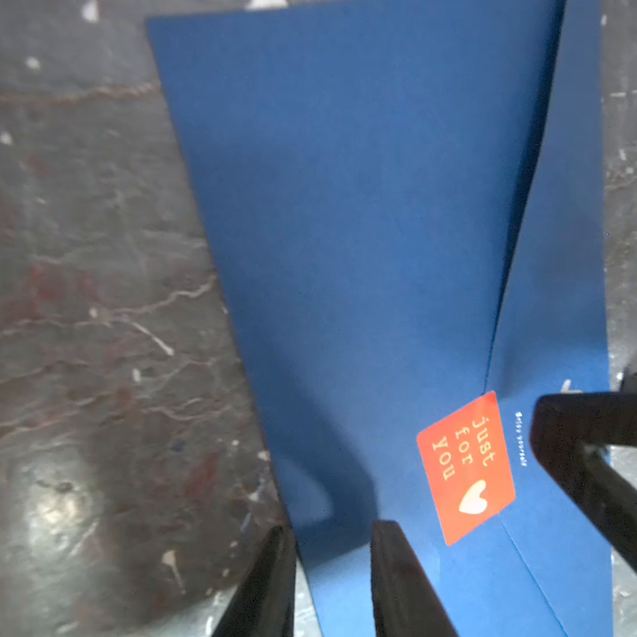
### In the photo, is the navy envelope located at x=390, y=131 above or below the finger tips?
Above.

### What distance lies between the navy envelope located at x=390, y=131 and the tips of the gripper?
3.7 inches.

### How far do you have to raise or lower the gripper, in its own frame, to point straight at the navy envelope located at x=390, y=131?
Up: 3.4 inches.

